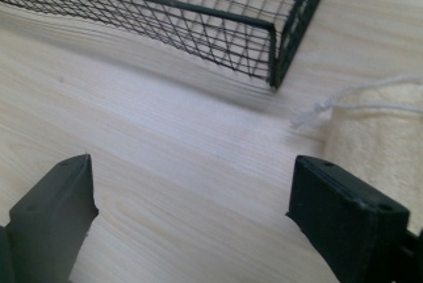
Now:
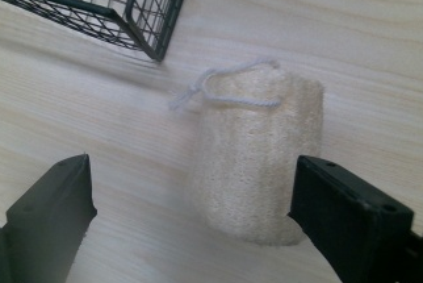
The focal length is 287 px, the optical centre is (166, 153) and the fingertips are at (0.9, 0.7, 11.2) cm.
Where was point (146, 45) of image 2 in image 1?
[277, 68]
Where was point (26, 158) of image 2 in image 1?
[135, 167]
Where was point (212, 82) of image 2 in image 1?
[347, 98]
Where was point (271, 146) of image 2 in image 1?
out of view
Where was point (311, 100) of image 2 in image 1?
out of view
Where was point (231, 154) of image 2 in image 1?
[378, 159]
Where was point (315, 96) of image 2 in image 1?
out of view
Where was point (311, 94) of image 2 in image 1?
out of view
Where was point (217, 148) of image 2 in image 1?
[359, 154]
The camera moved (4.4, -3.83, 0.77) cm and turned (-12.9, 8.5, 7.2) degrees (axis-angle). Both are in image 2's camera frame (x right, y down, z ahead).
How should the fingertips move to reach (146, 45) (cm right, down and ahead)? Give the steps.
In image 1: (277, 68)
Lens distortion: small
With the camera's turn undone = (277, 68) rotated by (12.9, -8.5, -7.2) degrees = (223, -15)
Shift in x = 223 - 146 = 77 px
Pixels from centre = 223 - 166 = 57 px
Depth = (focal length × move right - pixels from centre × move ahead) / shift = (287 × 4.4 - 57 × 0.77) / 77 = (1262.8 - 43.89) / 77 = 1218.91 / 77 = 15.8 cm
Right of the camera = (x - centre x) × depth / focal length = (146 - 166) × 15.8 / 287 = -1.1 cm
Down from the camera = (y - centre y) × depth / focal length = (45 - 153) × 15.8 / 287 = -5.9 cm
From the fingertips = (right, down, depth) - fingertips = (-1.1, -5.9, 15.8) - (0.9, 0.7, 11.2) = (-2.0, -6.6, 4.6) cm
Is that point where the fingertips would close? no
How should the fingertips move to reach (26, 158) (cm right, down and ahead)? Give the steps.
In image 1: (135, 167)
Lens distortion: small
With the camera's turn undone = (135, 167) rotated by (12.9, -8.5, -7.2) degrees = (88, 108)
Shift in x = 88 - 26 = 62 px
Pixels from centre = 88 - 166 = -78 px
Depth = (focal length × move right - pixels from centre × move ahead) / shift = (287 × 4.4 - (-78) × 0.77) / 62 = (1262.8 - (-60.06)) / 62 = 1322.86 / 62 = 21.3 cm
Right of the camera = (x - centre x) × depth / focal length = (26 - 166) × 21.3 / 287 = -10.4 cm
Down from the camera = (y - centre y) × depth / focal length = (158 - 153) × 21.3 / 287 = 0.4 cm
From the fingertips = (right, down, depth) - fingertips = (-10.4, 0.4, 21.3) - (0.9, 0.7, 11.2) = (-11.3, -0.3, 10.1) cm
Is that point where the fingertips would close? no
